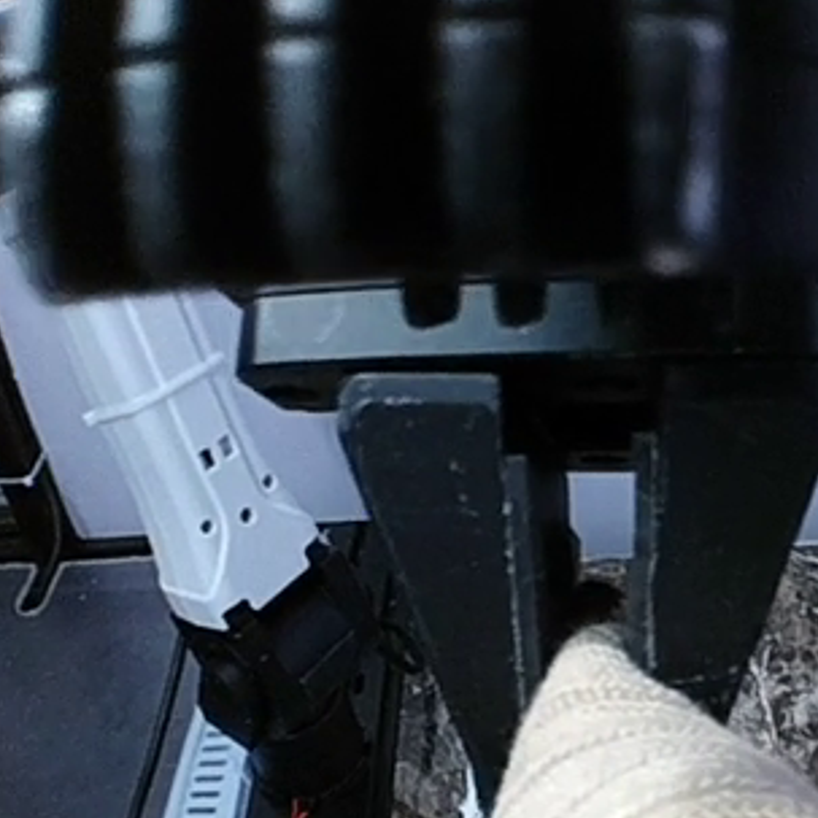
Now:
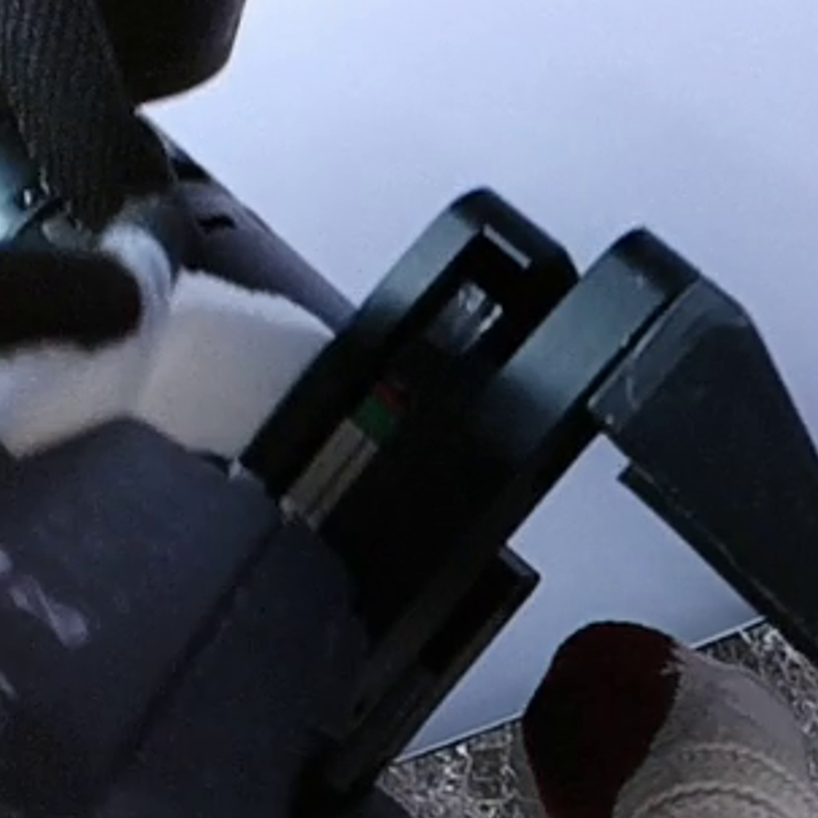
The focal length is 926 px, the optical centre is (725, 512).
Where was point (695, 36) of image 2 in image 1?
out of view
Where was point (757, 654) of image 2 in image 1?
out of view
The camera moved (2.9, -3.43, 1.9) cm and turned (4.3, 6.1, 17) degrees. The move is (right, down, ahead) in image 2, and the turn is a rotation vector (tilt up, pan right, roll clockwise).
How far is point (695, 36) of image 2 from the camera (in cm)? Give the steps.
Match in image 1: out of view, so can't triangulate
Estimated depth ≈ 48.4 cm
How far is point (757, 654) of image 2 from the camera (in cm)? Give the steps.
Match in image 1: out of view, so can't triangulate
Estimated depth ≈ 61.4 cm
